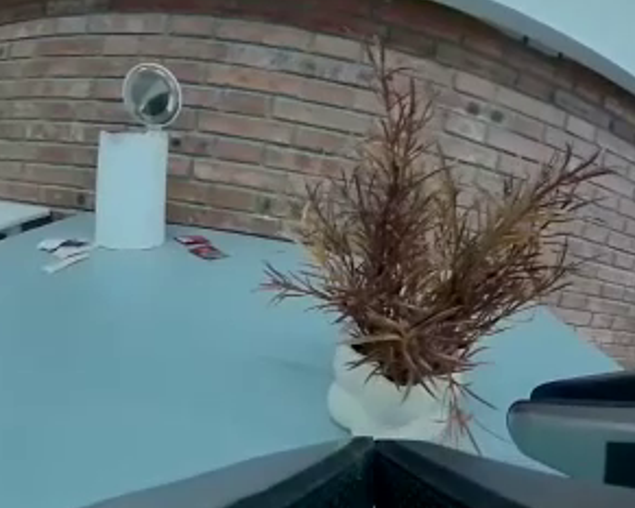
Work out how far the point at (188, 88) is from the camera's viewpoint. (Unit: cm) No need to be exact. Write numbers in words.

Seventy-six centimetres.

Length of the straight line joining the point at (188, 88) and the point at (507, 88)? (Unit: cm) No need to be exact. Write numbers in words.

Eighty centimetres.

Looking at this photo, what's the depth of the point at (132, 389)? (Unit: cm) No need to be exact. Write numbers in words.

Twenty-six centimetres.

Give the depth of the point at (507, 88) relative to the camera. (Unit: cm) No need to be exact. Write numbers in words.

Seventy-three centimetres.

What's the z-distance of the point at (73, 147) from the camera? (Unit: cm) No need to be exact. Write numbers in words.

Seventy-nine centimetres.

